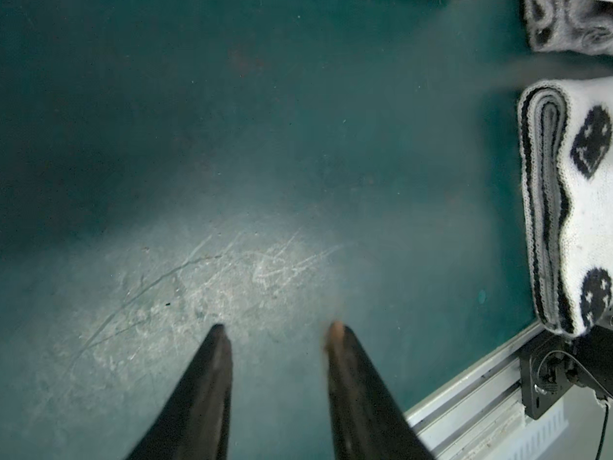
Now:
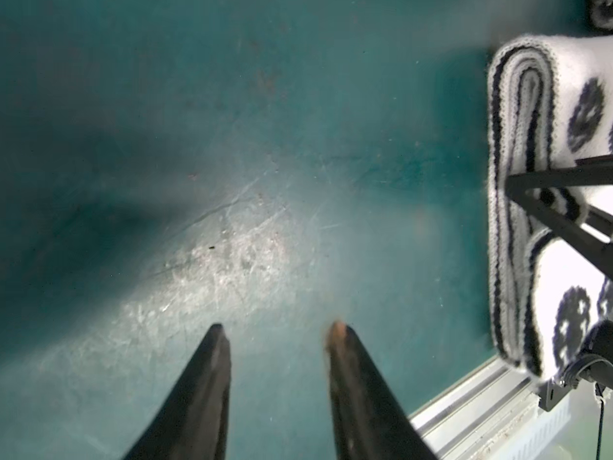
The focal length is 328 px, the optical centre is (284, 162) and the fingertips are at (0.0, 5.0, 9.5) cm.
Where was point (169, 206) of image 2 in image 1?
[129, 275]
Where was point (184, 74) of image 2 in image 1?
[132, 173]
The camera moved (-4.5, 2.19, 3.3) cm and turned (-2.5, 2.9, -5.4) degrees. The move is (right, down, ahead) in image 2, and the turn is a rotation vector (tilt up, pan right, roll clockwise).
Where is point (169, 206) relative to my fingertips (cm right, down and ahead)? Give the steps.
In image 1: (129, 275)
Lens distortion: small
With the camera's turn undone = (129, 275) rotated by (2.5, -2.9, 5.4) degrees = (101, 246)
Parallax in x = 101 - 169 = -68 px
Pixels from centre = 101 - 284 = -183 px
Depth = (focal length * move right - pixels from centre * move ahead) / parallax = (328 * (-4.5) - (-183) * 3.3) / (-68) = (-1476 - (-603.9)) / (-68) = -872.1 / (-68) = 12.8 cm
Right of the camera = (x - centre x) * depth / focal length = (169 - 284) * 12.8 / 328 = -4.5 cm
Down from the camera = (y - centre y) * depth / focal length = (206 - 162) * 12.8 / 328 = 1.7 cm
Offset = (right, down, depth) - fingertips = (-4.5, 1.7, 12.8) - (0.0, 5.0, 9.5) = (-4.5, -3.3, 3.3) cm
Is that point where the fingertips would close? no
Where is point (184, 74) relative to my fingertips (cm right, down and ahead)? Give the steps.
In image 1: (132, 173)
Lens distortion: small
With the camera's turn undone = (132, 173) rotated by (2.5, -2.9, 5.4) degrees = (112, 143)
Parallax in x = 112 - 184 = -72 px
Pixels from centre = 112 - 284 = -172 px
Depth = (focal length * move right - pixels from centre * move ahead) / parallax = (328 * (-4.5) - (-172) * 3.3) / (-72) = (-1476 - (-567.6)) / (-72) = -908.4 / (-72) = 12.6 cm
Right of the camera ≈ -3.9 cm
Down from the camera ≈ -3.2 cm
Offset = (right, down, depth) - fingertips = (-3.9, -3.2, 12.6) - (0.0, 5.0, 9.5) = (-3.9, -8.2, 3.1) cm
Is that point where the fingertips would close? no
